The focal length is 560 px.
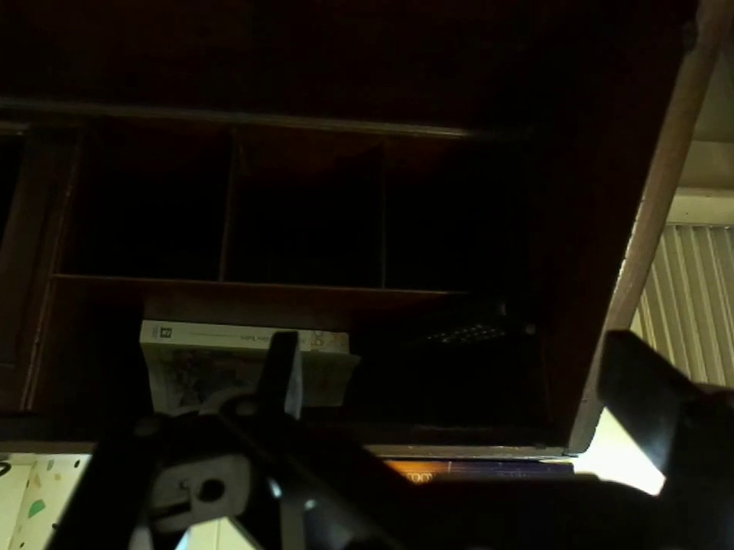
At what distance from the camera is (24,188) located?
41.3cm

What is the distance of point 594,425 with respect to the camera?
1.232ft

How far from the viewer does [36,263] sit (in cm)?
39.2

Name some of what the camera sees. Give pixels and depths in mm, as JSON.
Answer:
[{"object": "pale book", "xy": [246, 335], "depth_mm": 493}, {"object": "dark remote", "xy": [468, 334], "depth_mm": 429}]

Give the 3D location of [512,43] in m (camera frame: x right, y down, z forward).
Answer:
(0.093, -0.148, 0.362)

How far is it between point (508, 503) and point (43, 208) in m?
0.42

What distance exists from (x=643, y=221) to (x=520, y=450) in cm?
17.0

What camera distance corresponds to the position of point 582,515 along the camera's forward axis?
0.09 metres

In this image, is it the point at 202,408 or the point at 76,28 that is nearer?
the point at 76,28

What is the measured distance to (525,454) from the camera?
0.39 meters

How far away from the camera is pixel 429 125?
0.45 meters

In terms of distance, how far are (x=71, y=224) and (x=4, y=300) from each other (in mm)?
71

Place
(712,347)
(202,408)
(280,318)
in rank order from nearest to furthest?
(280,318) → (202,408) → (712,347)

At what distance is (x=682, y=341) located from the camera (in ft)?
2.67

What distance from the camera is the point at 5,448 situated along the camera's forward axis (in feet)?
1.12

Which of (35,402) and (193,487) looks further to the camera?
(35,402)

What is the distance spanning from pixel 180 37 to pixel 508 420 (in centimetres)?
34.7

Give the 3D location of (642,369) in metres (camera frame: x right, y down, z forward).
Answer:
(0.068, 0.023, 0.141)
